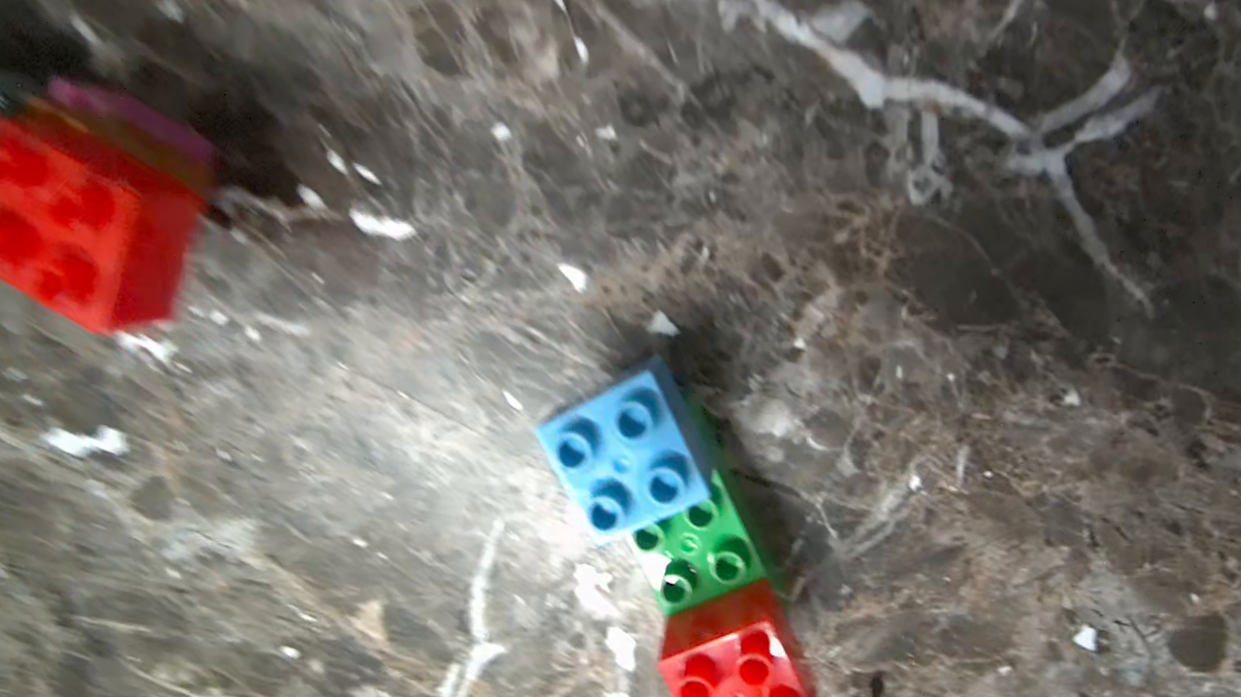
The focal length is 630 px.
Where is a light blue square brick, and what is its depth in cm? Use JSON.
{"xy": [627, 450], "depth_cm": 14.6}
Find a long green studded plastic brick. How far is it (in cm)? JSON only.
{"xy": [701, 551], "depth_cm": 17.1}
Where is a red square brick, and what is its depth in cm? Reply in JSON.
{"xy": [742, 696], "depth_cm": 15.7}
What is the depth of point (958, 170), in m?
0.159
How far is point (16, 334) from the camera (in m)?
0.208
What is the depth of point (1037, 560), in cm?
17.9
